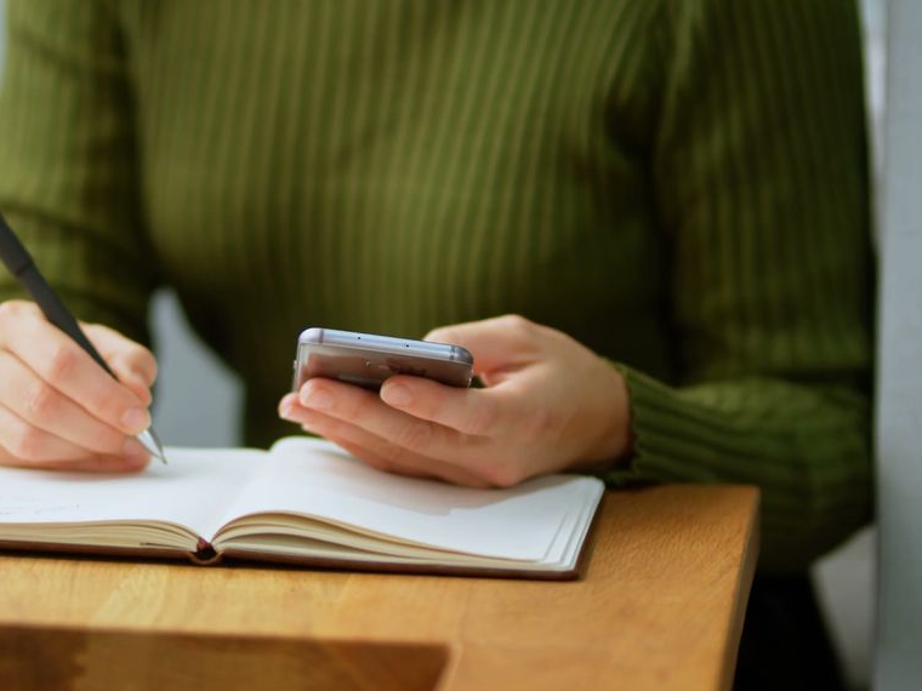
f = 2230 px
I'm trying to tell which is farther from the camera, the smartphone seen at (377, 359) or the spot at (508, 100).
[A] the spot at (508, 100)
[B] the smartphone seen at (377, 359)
[A]
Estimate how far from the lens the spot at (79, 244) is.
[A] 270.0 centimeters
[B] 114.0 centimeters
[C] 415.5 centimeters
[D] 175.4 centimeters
[B]
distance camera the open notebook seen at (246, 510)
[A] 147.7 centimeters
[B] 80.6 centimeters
[B]
